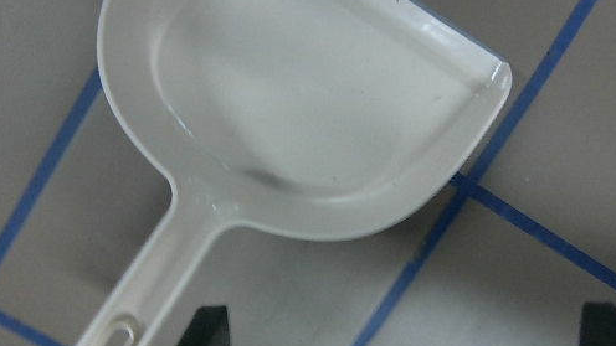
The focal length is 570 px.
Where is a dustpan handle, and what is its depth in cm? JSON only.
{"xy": [129, 319], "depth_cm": 36.2}
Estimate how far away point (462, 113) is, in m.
0.37
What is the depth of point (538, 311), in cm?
41.3
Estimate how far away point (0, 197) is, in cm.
38.6
